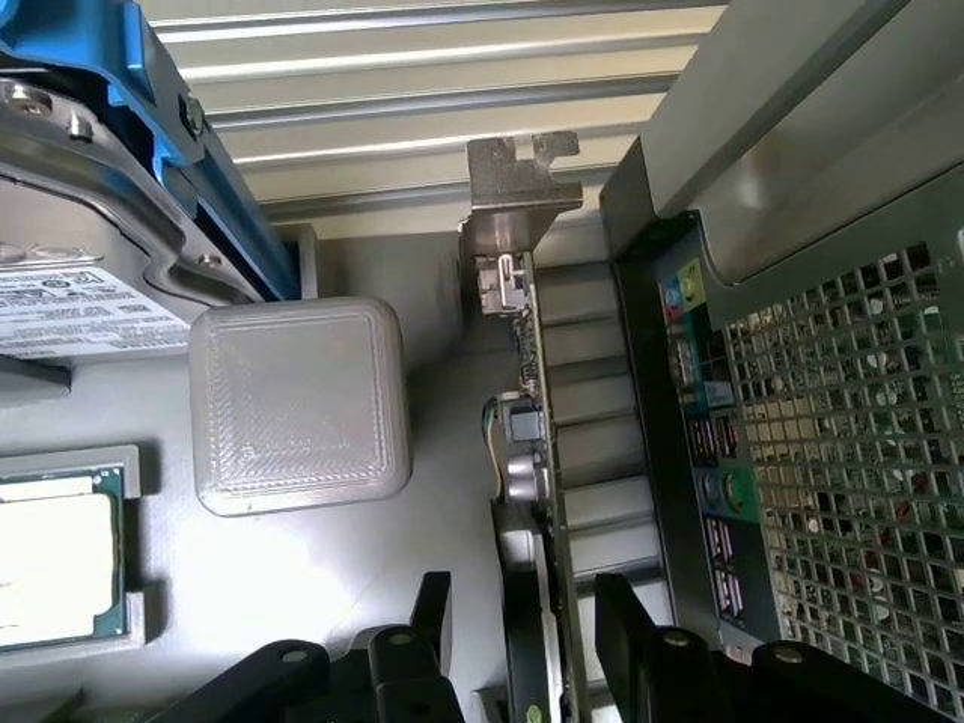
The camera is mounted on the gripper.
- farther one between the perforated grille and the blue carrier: the perforated grille
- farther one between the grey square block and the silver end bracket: the silver end bracket
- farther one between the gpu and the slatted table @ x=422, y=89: the slatted table
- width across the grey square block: 29 mm
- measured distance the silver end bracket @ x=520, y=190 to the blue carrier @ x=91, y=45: 63 mm
